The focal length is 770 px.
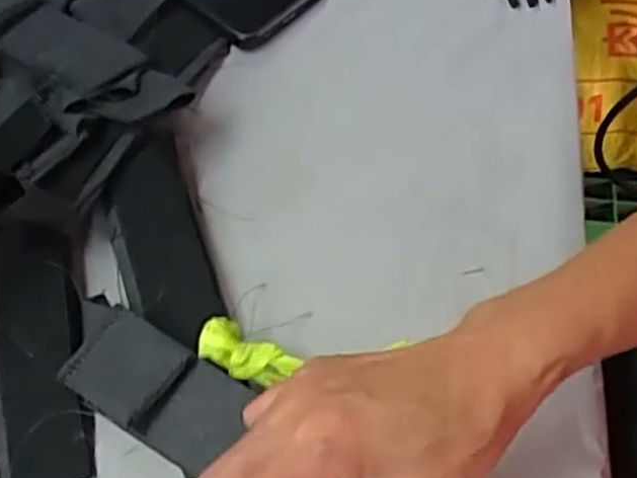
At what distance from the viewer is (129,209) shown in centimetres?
42.3

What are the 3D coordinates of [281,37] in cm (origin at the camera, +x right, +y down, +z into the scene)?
(-2.4, -12.9, 48.5)

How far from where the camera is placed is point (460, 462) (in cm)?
28.0

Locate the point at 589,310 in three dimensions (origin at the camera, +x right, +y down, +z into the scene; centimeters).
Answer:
(10.7, 2.8, 31.2)

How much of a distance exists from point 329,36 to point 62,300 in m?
0.231

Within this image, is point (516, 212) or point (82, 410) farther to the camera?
point (516, 212)

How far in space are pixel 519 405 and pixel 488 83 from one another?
236 mm

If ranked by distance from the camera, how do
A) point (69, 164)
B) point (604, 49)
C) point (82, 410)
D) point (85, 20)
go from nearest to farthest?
point (82, 410) < point (69, 164) < point (85, 20) < point (604, 49)

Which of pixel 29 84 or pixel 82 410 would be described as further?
pixel 29 84

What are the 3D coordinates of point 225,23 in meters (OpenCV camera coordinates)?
(-0.061, -0.141, 0.491)

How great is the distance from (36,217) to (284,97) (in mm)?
162

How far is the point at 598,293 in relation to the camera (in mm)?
318

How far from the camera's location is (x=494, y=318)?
319 millimetres

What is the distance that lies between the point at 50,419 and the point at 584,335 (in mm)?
246

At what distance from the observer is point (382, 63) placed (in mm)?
473

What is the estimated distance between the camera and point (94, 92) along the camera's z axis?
0.418m

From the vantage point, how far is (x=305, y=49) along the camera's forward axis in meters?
0.480

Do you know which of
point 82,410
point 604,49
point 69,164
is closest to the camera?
point 82,410

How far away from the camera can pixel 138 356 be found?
0.373 meters

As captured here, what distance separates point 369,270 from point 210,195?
0.103 meters

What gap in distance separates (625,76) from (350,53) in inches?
23.01

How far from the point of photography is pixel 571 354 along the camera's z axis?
303 mm

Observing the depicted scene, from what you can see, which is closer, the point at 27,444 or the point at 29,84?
the point at 27,444
